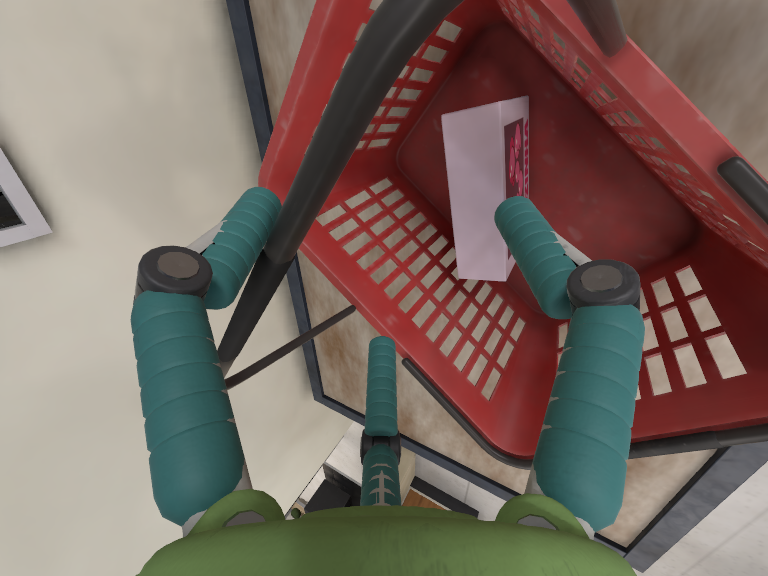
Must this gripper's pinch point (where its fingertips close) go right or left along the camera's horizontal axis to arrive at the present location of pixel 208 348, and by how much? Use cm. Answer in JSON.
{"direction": "left", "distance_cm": 3.6}

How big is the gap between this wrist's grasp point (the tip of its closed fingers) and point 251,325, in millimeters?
65

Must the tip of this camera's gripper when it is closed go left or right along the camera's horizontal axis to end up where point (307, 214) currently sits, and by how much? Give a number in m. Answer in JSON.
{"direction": "left", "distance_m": 0.022}

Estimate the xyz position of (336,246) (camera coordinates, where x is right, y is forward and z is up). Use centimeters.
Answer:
(-5.6, 37.7, 4.9)

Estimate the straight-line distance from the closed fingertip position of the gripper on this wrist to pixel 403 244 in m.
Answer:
0.307

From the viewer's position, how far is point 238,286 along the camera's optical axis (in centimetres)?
8.2

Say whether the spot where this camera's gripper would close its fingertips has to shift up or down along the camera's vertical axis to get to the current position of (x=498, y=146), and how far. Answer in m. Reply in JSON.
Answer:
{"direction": "up", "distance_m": 0.121}

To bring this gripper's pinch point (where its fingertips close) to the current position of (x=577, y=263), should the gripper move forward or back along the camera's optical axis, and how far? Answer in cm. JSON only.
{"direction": "back", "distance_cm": 4.9}

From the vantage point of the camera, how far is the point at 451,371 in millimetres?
373

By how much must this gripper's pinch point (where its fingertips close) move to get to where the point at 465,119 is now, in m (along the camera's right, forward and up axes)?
(0.074, 0.164, 0.148)

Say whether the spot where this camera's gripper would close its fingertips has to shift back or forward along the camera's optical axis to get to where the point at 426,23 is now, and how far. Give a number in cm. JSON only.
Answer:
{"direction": "back", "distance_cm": 7.3}

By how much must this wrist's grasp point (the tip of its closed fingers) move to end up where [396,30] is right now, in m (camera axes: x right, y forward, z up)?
(0.001, -0.074, 0.037)

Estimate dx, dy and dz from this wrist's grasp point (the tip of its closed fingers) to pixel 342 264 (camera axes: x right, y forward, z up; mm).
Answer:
(-49, 240, 20)

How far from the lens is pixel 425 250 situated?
0.446 m

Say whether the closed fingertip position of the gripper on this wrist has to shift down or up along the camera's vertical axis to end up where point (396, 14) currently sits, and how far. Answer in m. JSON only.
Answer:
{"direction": "up", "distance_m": 0.040}

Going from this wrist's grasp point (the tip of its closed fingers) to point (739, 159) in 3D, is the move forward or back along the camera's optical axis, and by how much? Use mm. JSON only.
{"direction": "forward", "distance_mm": 26}

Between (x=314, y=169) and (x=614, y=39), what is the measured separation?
0.496ft

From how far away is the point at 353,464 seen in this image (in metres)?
3.357

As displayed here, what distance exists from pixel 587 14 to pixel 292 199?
4.23 inches
